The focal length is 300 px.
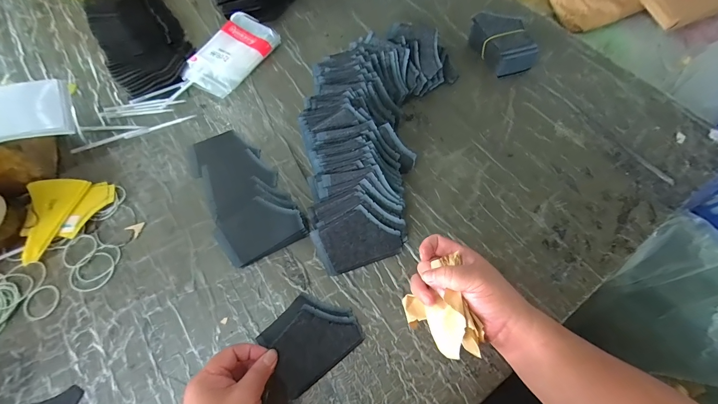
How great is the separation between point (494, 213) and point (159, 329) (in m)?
0.451

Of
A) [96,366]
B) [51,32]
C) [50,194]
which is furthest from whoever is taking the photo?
[51,32]

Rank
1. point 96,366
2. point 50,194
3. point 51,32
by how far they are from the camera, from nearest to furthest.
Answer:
point 96,366, point 50,194, point 51,32

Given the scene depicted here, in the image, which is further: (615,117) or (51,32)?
(51,32)

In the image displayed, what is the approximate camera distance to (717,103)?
49.3cm

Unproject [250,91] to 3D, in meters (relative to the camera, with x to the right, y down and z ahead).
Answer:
(-0.190, -0.193, 0.526)

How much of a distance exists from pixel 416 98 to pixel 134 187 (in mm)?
460

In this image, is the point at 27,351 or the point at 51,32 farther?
the point at 51,32

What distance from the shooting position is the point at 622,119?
18.26 inches

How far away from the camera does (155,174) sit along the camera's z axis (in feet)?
1.520

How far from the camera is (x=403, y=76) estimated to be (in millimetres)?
485

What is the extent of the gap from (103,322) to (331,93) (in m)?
0.417

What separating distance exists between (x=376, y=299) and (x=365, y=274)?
33 millimetres

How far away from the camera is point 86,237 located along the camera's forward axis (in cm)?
41.6

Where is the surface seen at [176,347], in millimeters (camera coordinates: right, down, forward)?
(-216, 172, 358)

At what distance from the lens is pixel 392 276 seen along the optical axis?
0.384 meters

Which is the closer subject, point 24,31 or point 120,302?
point 120,302

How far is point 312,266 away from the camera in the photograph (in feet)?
1.296

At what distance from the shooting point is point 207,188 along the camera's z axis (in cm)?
44.8

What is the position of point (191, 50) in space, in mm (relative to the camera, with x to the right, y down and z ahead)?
(-305, -275, 550)

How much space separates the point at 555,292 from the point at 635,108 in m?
0.340

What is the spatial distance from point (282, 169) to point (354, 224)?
0.510 feet

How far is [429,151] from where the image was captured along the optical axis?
0.462 metres
